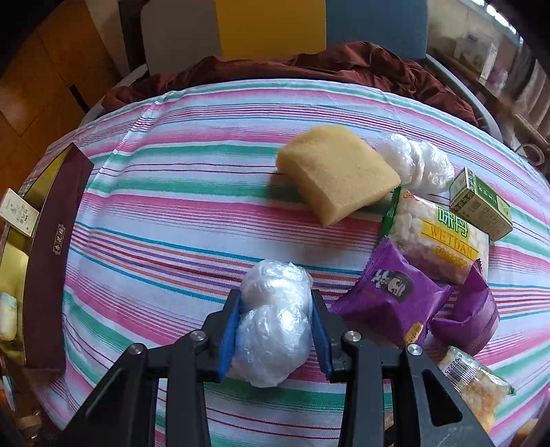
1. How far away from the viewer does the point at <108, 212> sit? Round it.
approx. 16 centimeters
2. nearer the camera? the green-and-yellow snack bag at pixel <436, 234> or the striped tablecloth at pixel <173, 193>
the green-and-yellow snack bag
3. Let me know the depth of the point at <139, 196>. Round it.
approx. 17 centimeters
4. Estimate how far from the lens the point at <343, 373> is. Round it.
approx. 6 centimeters
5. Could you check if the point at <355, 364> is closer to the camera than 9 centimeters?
yes
